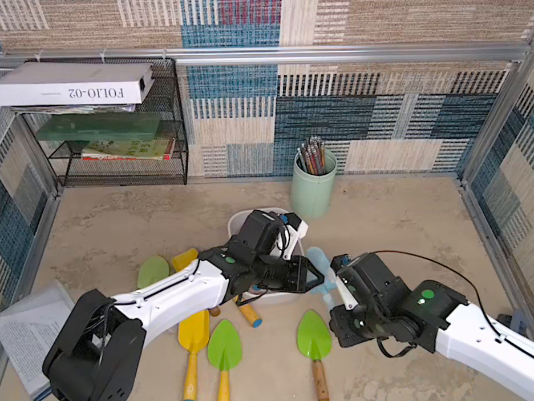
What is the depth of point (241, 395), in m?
0.859
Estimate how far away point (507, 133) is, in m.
1.091
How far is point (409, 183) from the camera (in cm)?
123.6
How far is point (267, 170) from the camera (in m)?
1.254
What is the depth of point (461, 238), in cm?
110.8
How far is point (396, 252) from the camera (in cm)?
73.9
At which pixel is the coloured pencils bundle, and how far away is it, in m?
(311, 152), 1.047 m
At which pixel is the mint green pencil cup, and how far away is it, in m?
(311, 192), 1.080 m
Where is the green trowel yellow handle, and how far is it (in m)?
(225, 348), 0.918 m
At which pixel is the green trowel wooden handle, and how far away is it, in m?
(313, 339), 0.924 m
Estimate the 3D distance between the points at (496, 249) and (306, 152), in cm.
57.0
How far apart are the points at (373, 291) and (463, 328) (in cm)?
12.9
